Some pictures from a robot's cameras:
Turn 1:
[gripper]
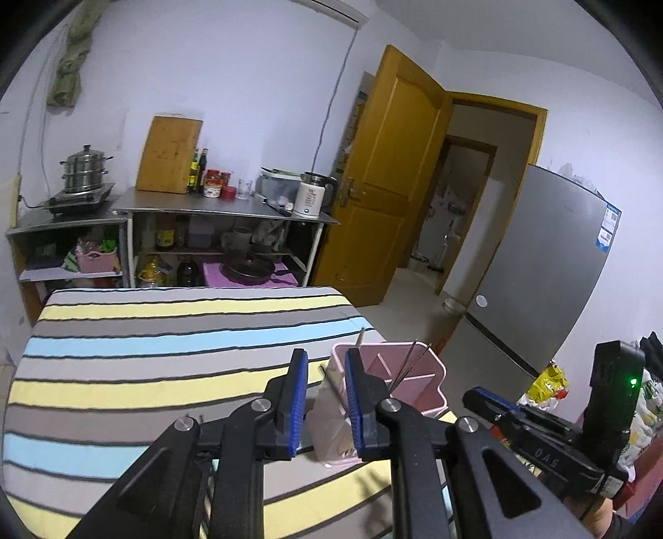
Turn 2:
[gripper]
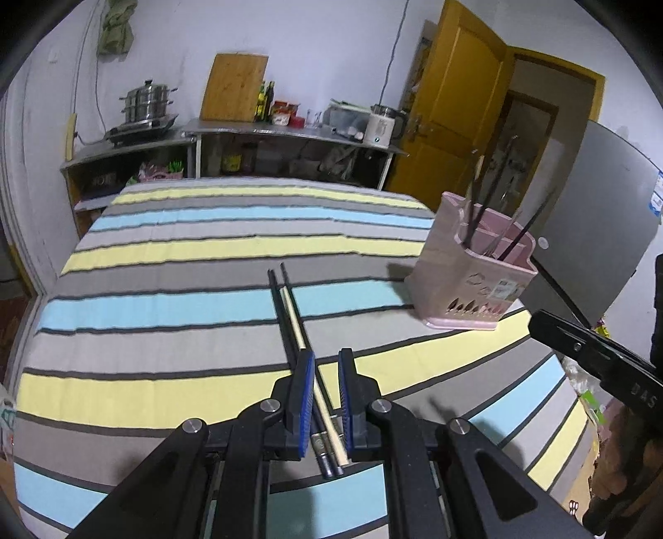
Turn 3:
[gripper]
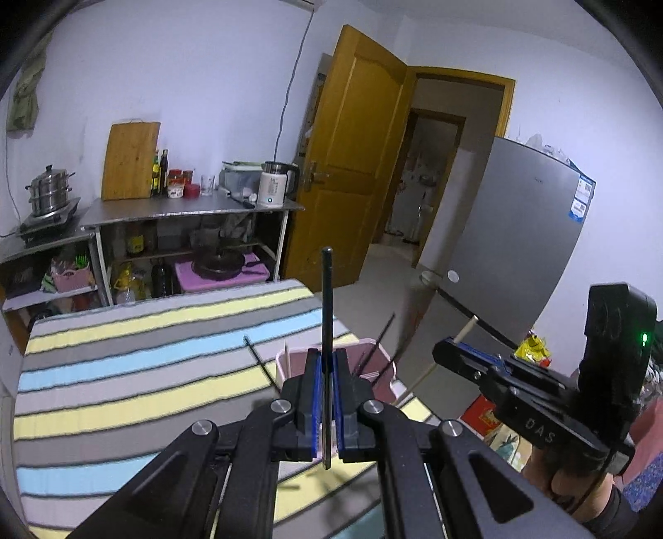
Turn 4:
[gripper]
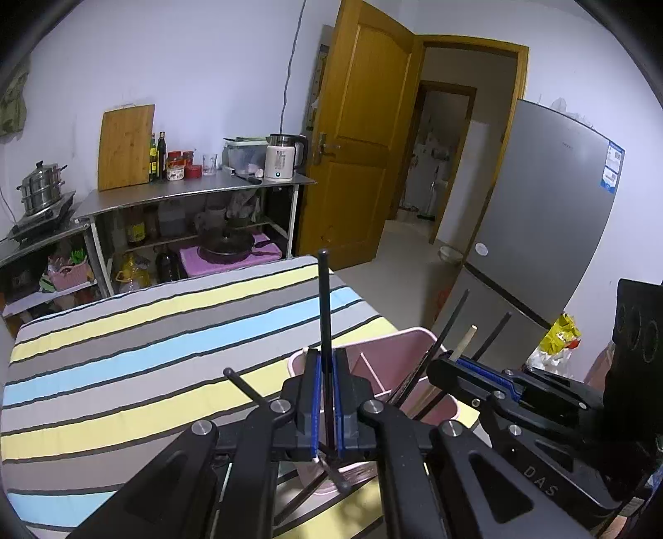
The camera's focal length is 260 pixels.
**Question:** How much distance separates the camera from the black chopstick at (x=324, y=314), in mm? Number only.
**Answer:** 110

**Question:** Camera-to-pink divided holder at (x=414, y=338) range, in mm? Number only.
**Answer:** 251

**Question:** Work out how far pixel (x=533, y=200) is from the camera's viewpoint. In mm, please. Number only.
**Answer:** 665

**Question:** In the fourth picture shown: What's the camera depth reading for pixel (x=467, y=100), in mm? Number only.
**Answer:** 2027

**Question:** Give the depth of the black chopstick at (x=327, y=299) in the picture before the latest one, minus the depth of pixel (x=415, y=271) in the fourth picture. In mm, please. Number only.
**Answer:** -2115

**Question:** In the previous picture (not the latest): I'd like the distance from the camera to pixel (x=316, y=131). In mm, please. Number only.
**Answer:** 1268

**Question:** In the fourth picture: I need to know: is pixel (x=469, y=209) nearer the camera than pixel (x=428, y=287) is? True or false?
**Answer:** False.

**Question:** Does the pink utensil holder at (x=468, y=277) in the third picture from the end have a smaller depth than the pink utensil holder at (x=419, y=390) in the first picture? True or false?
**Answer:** True.

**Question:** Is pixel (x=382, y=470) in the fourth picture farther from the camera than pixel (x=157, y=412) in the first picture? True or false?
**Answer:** False.

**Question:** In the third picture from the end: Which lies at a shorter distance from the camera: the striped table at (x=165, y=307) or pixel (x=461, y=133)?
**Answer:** striped table at (x=165, y=307)

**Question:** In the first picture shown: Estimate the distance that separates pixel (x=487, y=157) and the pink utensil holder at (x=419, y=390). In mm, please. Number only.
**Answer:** 3376

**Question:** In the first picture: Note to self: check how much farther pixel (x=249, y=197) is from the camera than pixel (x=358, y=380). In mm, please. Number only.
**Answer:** 1363

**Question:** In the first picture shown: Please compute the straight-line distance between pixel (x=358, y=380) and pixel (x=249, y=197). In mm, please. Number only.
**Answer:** 1571

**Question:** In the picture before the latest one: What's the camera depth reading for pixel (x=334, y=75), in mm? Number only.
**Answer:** 1088

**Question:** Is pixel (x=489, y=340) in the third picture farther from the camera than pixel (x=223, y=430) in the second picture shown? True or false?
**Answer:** True.

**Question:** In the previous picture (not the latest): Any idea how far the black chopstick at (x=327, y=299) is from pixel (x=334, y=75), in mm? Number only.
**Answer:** 1580

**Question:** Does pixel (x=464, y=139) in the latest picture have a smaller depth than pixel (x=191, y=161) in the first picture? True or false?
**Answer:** False.

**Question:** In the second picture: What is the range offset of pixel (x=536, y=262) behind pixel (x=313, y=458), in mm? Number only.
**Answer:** 711

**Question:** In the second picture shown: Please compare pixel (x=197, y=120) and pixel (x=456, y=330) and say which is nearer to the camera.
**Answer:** pixel (x=456, y=330)

